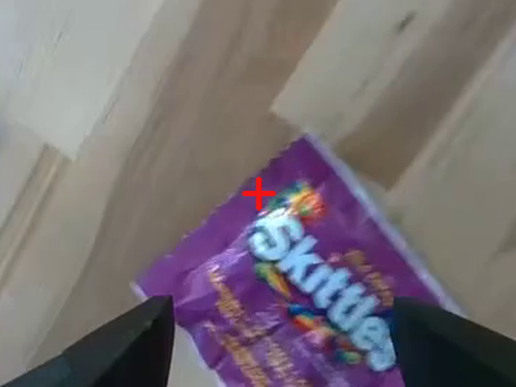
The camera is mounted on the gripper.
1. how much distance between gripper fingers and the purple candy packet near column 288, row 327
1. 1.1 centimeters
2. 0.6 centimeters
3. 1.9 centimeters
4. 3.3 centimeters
4
